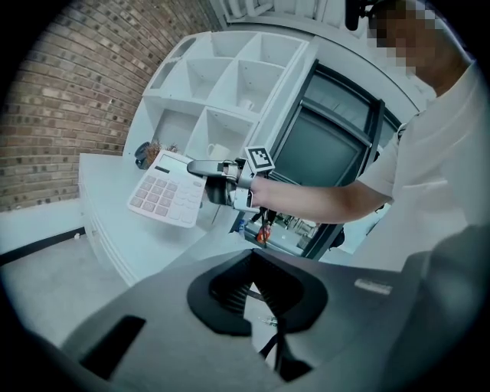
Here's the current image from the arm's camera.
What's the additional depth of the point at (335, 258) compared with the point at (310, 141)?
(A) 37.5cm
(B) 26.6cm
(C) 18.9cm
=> (C)
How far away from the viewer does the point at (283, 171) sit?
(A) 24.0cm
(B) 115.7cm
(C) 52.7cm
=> (B)
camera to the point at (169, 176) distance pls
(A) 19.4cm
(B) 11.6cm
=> (A)
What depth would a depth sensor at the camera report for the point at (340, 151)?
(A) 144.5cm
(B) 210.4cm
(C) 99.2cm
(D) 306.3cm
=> (C)
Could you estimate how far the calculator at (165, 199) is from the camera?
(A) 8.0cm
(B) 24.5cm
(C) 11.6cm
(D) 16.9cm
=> (D)
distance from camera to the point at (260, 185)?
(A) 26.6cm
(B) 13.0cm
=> (A)
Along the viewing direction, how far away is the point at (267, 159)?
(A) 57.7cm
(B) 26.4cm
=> (B)
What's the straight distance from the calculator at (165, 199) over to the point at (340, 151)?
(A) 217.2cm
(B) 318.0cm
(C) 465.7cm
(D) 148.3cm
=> (D)
